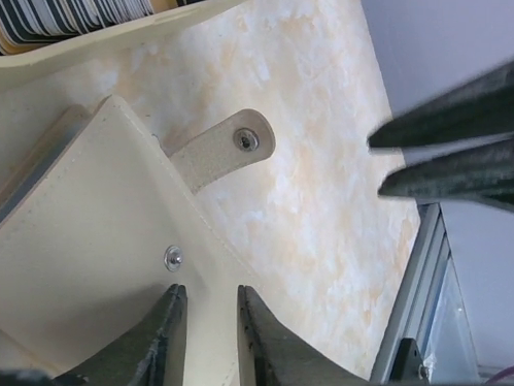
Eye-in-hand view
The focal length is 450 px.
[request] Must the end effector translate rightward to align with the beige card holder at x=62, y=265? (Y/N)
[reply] N
